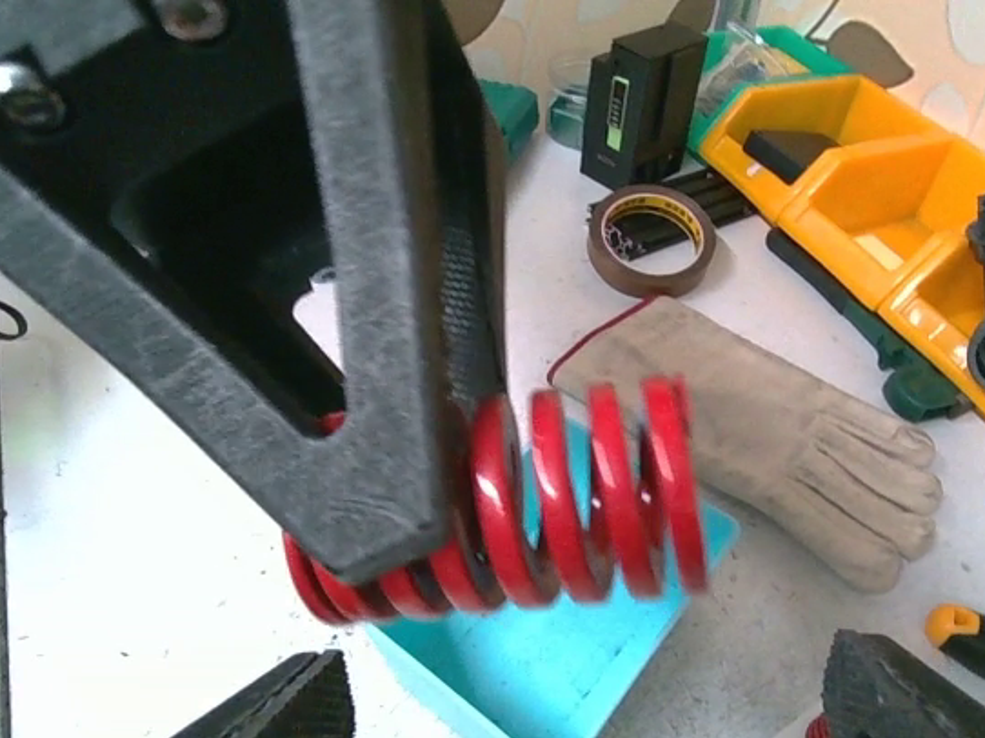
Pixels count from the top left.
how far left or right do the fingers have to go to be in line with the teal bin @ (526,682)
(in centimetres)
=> That's 2.6 centimetres to the left.
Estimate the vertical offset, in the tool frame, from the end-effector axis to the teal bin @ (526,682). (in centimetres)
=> The gripper should go 18.9 centimetres down.
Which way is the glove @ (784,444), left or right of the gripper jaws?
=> The answer is right.
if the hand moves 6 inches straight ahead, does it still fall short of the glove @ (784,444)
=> yes
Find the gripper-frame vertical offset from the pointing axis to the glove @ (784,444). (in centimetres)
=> The gripper should go 12.8 centimetres down.
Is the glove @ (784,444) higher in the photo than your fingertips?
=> Yes.
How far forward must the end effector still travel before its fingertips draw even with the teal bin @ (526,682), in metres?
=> Looks like 0.179 metres.
